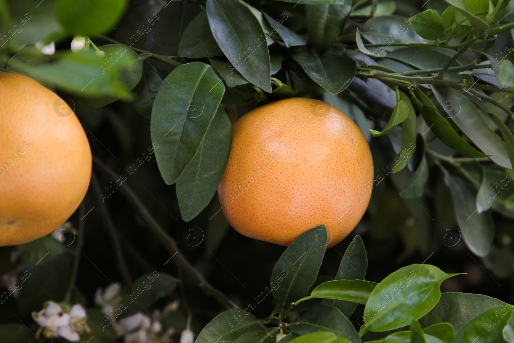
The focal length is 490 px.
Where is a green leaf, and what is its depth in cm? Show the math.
Position in the image: (184, 116)
Endpoints: (164, 181), (200, 62)
Size in the image = sqrt((200 - 164)**2 + (181 - 62)**2) = 124 px
Actual size ~ 7.9 cm
Depth = focal length * actual size / size in the image = 490 * 7.9 / 124 = 31.2 cm
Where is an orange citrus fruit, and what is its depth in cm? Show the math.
Position in the image: (296, 172)
Endpoints: (219, 196), (369, 150)
Size in the image = sqrt((369 - 219)**2 + (196 - 150)**2) = 157 px
Actual size ~ 11.1 cm
Depth = focal length * actual size / size in the image = 490 * 11.1 / 157 = 34.6 cm
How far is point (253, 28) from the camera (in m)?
0.346
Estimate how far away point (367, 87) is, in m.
0.448
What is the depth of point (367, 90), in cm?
44.8
